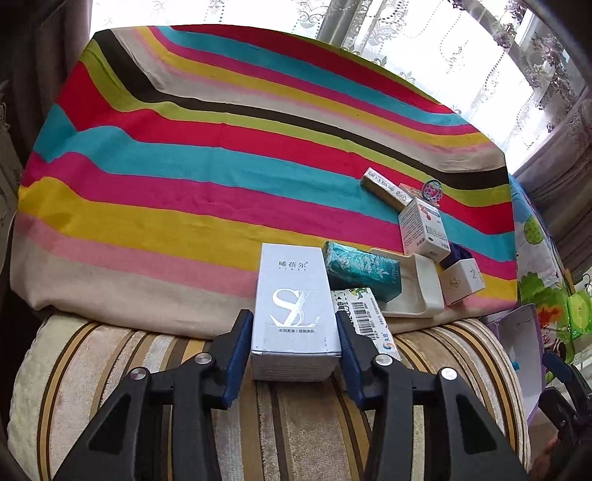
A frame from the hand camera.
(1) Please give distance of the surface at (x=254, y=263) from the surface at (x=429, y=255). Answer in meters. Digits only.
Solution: 0.179
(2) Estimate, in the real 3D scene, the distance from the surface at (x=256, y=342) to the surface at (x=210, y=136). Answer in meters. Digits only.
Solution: 0.263
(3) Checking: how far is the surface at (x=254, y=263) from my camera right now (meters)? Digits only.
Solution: 0.181
